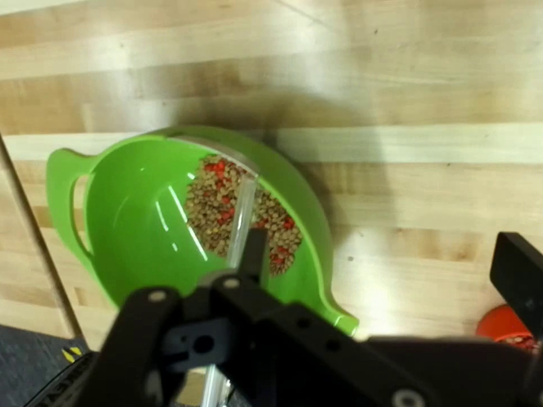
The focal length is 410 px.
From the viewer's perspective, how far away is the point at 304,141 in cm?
31.2

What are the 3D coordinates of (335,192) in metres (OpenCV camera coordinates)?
(0.050, -0.009, 0.320)

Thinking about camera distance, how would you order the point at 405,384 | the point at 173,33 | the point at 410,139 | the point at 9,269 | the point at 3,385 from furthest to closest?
the point at 3,385 > the point at 9,269 > the point at 173,33 > the point at 410,139 > the point at 405,384

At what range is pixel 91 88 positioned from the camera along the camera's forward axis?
1.218 ft

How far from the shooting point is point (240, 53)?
0.303 metres

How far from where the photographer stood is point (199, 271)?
377mm

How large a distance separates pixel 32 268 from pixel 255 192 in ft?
1.114

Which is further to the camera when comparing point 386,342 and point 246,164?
point 246,164

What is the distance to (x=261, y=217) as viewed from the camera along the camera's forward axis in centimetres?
34.5

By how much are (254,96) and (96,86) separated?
14.8 cm

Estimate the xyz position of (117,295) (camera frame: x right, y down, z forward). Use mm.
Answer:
(-117, 71, 331)

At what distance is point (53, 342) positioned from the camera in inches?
92.02

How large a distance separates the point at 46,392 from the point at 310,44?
171.7 centimetres

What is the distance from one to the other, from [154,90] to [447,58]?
22.6 cm

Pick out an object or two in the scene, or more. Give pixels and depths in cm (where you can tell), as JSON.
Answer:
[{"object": "clear straw", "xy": [242, 217]}, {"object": "red cup", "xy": [498, 320], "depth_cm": 29.3}, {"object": "tabletop", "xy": [425, 198], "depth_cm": 29.3}, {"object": "lime green bowl", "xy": [130, 237], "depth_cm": 34.3}]

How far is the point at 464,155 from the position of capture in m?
0.270

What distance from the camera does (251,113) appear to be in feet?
1.051

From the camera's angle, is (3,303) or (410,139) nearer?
(410,139)
